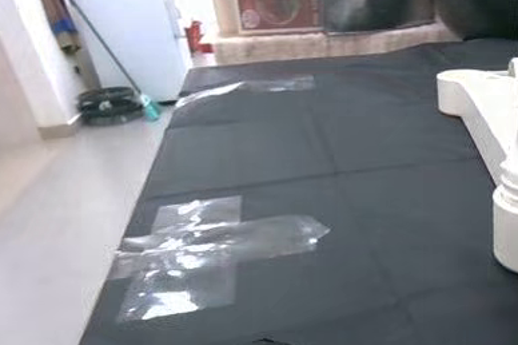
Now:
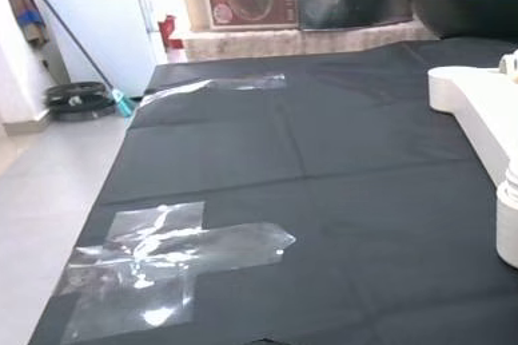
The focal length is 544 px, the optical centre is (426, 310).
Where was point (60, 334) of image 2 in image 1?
[115, 314]
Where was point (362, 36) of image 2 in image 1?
[385, 39]
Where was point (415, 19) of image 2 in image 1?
[438, 21]
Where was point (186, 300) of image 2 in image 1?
[228, 284]
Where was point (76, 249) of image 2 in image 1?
[125, 239]
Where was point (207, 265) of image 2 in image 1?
[246, 254]
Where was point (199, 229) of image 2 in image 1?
[238, 221]
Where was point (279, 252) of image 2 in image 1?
[313, 241]
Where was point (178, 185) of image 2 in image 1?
[215, 180]
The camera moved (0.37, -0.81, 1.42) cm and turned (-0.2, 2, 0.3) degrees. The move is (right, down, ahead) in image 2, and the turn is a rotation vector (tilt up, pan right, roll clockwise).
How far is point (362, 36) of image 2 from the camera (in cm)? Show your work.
Same point in image 1: (385, 39)
Lens distortion: small
With the camera's turn undone = (385, 39) rotated by (0.2, -2, -0.3) degrees = (364, 36)
Disparity in x = 364 − 362 = 2 px, too small to triangulate
Depth by eye ≈ 95.4 cm
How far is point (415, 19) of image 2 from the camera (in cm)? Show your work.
Same point in image 1: (438, 21)
Lens distortion: small
With the camera's turn undone = (438, 21) rotated by (0.2, -2, -0.3) degrees = (417, 19)
Disparity in x = 417 − 415 = 2 px, too small to triangulate
Depth by eye ≈ 96.7 cm
